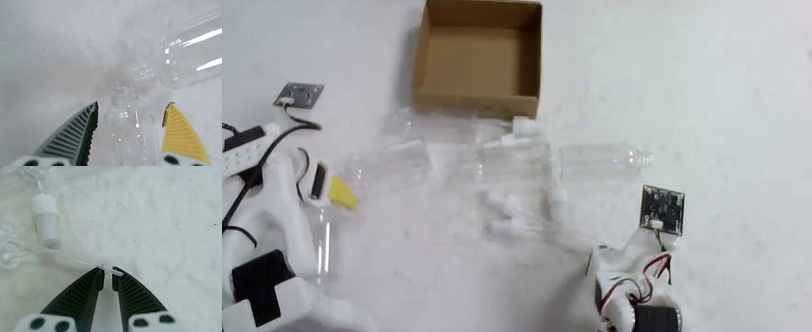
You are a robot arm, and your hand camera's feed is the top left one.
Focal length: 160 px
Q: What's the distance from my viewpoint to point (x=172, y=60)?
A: Roughly 0.127 m from the viewpoint.
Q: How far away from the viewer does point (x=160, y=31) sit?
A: The depth is 0.120 m.
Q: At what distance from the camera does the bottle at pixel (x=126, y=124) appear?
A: Approximately 0.144 m.
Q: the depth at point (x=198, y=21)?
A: It's roughly 0.117 m from the lens.
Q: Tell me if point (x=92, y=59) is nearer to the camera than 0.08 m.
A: nope
